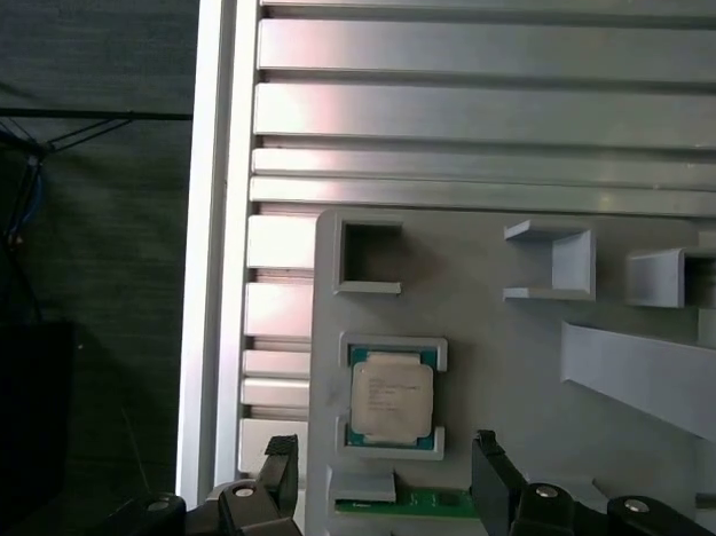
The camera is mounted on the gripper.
Operator: Tell me: the cpu located at (392, 400) or pixel (262, 9), which is nearer the camera? Reply in plain English.
Robot: The cpu located at (392, 400), by the look of it.
Operator: What's the camera's distance to pixel (144, 257) in centimeters? Round it. Reply in plain English.
Robot: Estimated at 111 centimetres.
Operator: What distance is pixel (136, 309) from the camera at in centimeters? Round it. Reply in plain English.
Robot: Looks like 110 centimetres.
Operator: Estimate depth: pixel (188, 273). (in centimeters) Round it. Reply in plain English.
Robot: It's roughly 26 centimetres from the lens.
Operator: distance from camera to pixel (392, 79) in centimeters? Round it. Reply in plain English.
Robot: I'd estimate 27 centimetres.
Operator: From this vantage point, how far off is pixel (624, 168) in centimeters? Round it. Reply in plain English.
Robot: It's 26 centimetres away.
Operator: Between pixel (624, 168) and the cpu located at (392, 400), what's the distance in centimeters? Round it. Reply in plain English.
Robot: They're about 19 centimetres apart.
Operator: how far away is pixel (188, 273) from pixel (262, 9)
(in centimeters) Round it. Reply in plain English.
Robot: I'd say 16 centimetres.
